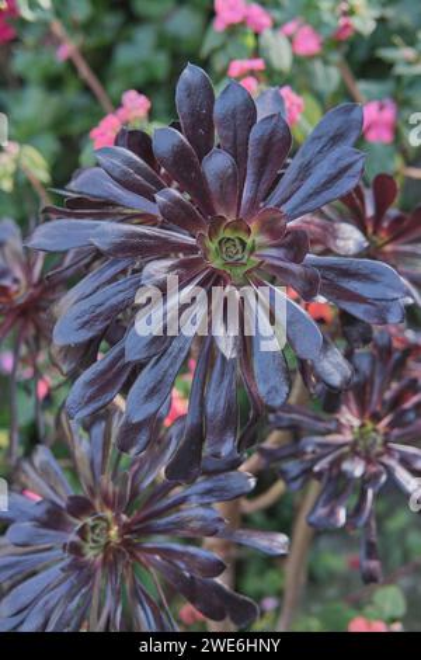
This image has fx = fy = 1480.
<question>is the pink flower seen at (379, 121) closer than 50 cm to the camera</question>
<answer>No</answer>
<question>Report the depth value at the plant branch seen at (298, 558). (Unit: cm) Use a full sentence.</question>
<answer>The plant branch seen at (298, 558) lies at roughly 96.4 cm from the camera.</answer>
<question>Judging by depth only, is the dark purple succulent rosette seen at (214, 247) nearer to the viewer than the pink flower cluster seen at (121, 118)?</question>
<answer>Yes</answer>
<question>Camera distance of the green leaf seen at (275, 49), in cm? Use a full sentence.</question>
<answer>The image puts the green leaf seen at (275, 49) at a depth of 93.0 cm.</answer>
